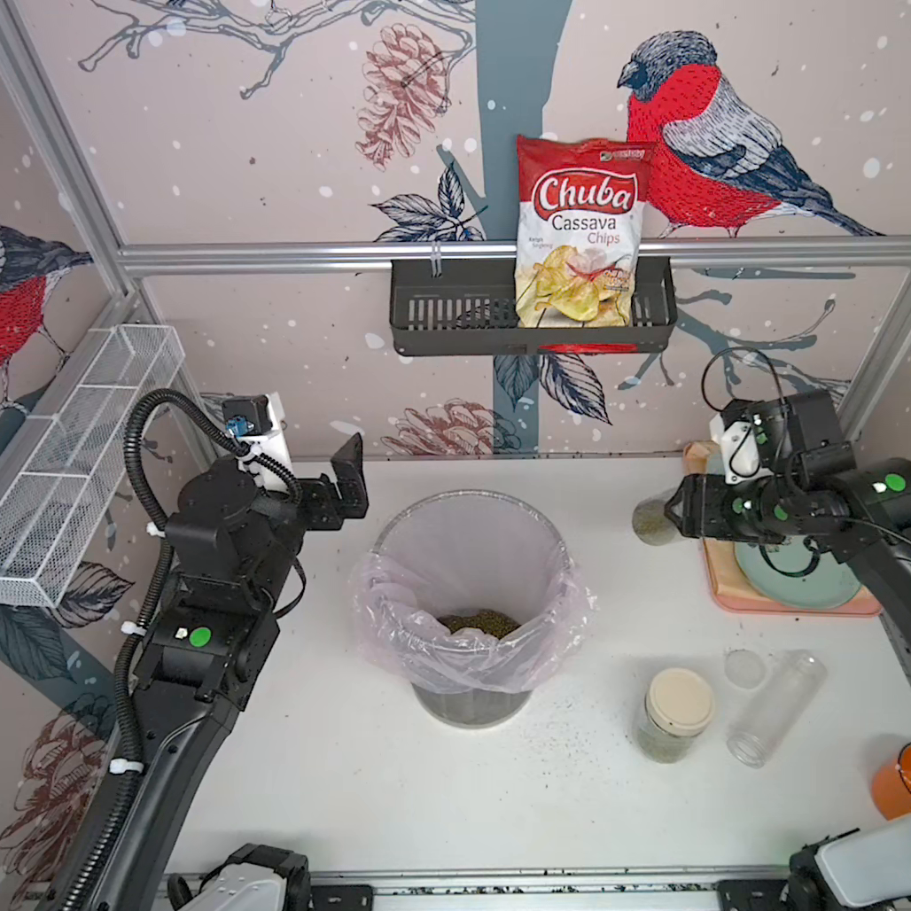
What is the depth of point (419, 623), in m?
0.714
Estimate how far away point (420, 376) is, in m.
1.156
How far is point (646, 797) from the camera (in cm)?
84.3
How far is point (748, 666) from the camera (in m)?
0.965
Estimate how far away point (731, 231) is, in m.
0.968
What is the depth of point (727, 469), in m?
0.659
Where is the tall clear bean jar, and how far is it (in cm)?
(747, 744), 85.0 cm
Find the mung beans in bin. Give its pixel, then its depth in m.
(488, 621), 0.997 m
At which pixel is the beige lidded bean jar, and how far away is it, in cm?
(680, 703), 77.1 cm
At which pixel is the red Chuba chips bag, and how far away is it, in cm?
(574, 264), 89.0 cm
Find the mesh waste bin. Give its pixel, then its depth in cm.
(479, 707), 85.0 cm
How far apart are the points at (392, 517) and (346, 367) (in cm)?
45.0
